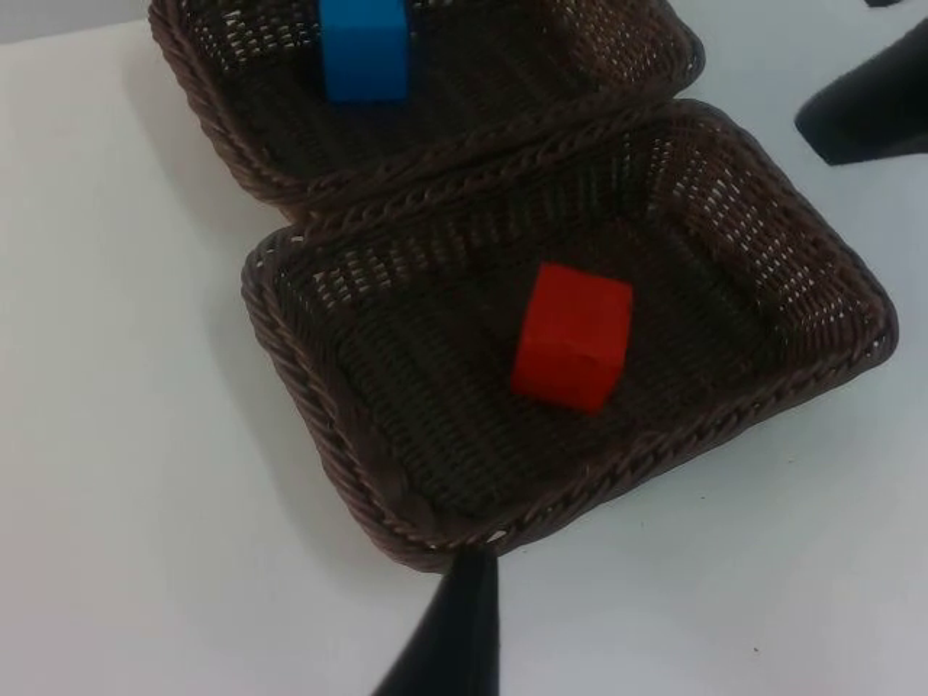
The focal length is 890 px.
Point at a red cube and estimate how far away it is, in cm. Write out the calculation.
Location: (573, 338)
Edge pixels: (557, 405), (591, 274)
Apparent size = sqrt((591 - 557)**2 + (405 - 274)**2) = 135 px
True size ~ 6.9 cm
Distance from the camera = focal length * true size / apparent size = 890 * 6.9 / 135 = 45.5 cm
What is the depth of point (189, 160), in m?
0.543
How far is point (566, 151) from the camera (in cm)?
48.8
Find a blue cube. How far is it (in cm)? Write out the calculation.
Location: (364, 50)
Edge pixels: (322, 52), (408, 52)
Apparent size = 408 - 322 = 86 px
True size ~ 5.0 cm
Distance from the camera = focal length * true size / apparent size = 890 * 5.0 / 86 = 51.7 cm
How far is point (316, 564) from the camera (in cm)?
41.7
